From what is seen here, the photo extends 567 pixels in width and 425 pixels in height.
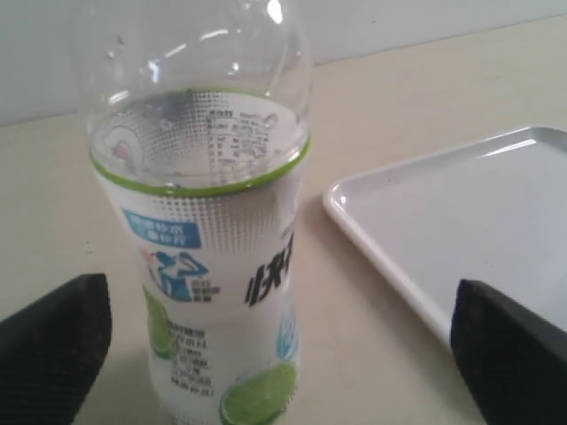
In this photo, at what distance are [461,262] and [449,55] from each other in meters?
0.41

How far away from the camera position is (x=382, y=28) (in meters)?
0.58

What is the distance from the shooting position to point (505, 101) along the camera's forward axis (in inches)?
19.41

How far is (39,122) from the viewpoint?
17.43 inches

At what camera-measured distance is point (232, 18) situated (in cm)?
47.2

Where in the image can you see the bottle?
(213, 177)

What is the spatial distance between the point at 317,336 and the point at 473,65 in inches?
19.05

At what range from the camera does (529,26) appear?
2.366 ft

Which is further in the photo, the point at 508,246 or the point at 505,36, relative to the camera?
the point at 505,36

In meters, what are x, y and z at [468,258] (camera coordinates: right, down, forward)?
(0.124, 0.044, 0.293)

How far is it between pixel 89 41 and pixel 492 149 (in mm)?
392

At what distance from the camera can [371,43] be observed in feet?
1.93

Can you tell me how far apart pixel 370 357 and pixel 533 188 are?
8.72 inches

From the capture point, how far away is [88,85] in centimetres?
44.0

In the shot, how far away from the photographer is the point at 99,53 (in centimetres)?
42.1

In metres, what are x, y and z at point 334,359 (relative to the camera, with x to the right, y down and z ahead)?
(0.028, 0.087, 0.230)

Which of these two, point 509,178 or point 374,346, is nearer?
point 374,346

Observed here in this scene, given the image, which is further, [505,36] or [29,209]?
[505,36]
